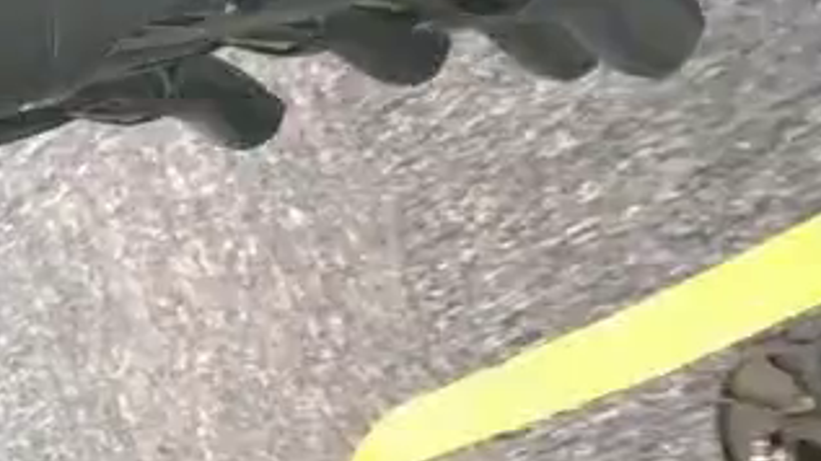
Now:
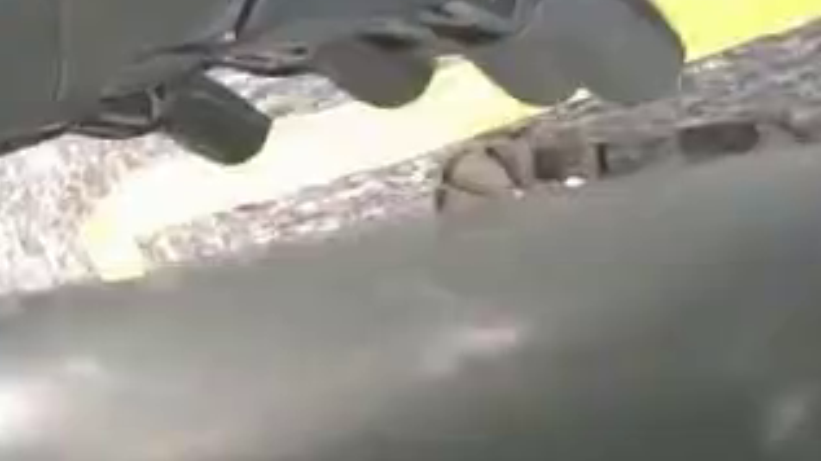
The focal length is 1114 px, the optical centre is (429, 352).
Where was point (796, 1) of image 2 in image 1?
out of view
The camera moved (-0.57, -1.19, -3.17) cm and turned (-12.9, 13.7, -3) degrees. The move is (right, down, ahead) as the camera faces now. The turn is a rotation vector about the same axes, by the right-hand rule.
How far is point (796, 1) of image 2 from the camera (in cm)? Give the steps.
In image 1: out of view, so can't triangulate
Depth by eye: about 54.0 cm
